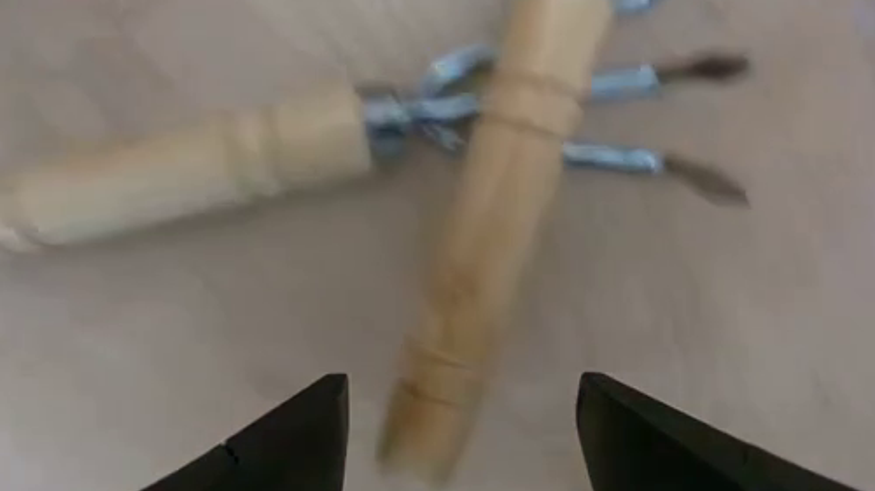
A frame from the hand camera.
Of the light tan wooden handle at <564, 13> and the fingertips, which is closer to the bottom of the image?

The fingertips

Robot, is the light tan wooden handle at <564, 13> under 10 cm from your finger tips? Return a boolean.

True

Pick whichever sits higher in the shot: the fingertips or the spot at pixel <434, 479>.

The fingertips

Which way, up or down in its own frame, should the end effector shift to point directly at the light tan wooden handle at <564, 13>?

Up

